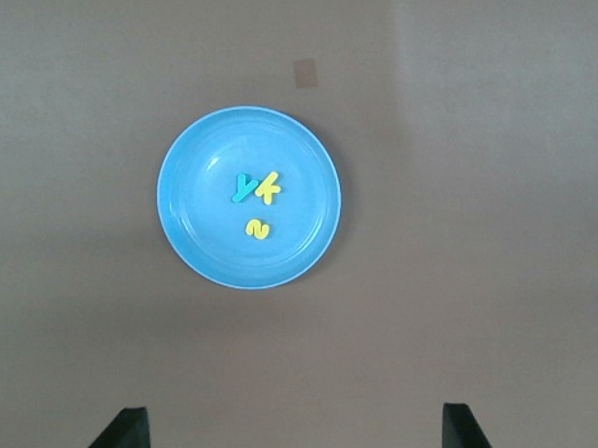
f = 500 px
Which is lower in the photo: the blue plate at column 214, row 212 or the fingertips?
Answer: the fingertips
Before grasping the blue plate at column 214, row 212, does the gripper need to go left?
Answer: yes
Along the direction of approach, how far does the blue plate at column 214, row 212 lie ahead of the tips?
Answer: about 15.4 in
